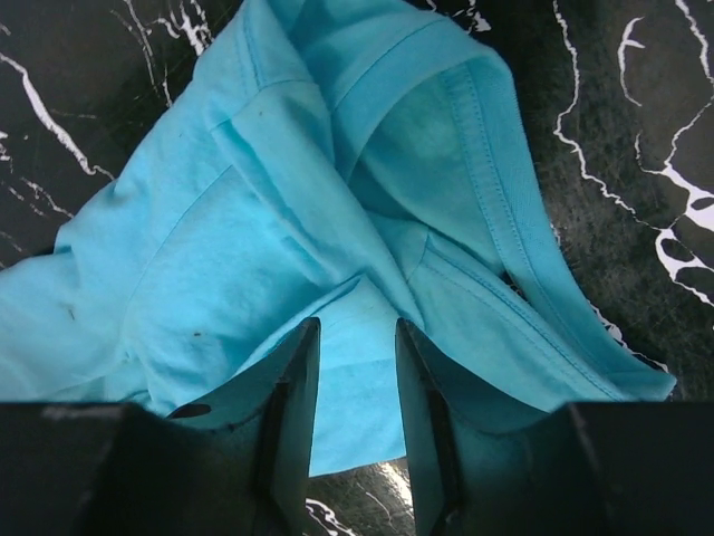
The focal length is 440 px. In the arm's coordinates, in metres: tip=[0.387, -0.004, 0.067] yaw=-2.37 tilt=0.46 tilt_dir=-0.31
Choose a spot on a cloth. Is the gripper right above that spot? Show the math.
Cloth: pixel (336, 173)
Going straight down, the gripper lands at: (376, 282)
Error right in the image: about -0.015 m
Error up in the image: about 0.045 m
Image right, in the arm's axes = (cos(yaw), sin(yaw)) = (cos(-2.37), sin(-2.37)) = (-0.717, -0.697)
Image up, in the arm's axes = (-sin(yaw), cos(yaw)) = (0.697, -0.717)
Move = error right * image right + error up * image up = -0.015 * (-0.717, -0.697) + 0.045 * (0.697, -0.717) = (0.042, -0.022) m
Goal = tip + move = (0.387, -0.004) + (0.042, -0.022) = (0.429, -0.026) m
Distance to move = sqrt(0.042^2 + (-0.022)^2) = 0.047 m
Lined up (within 0.02 m)? 0.047 >= 0.02, so no
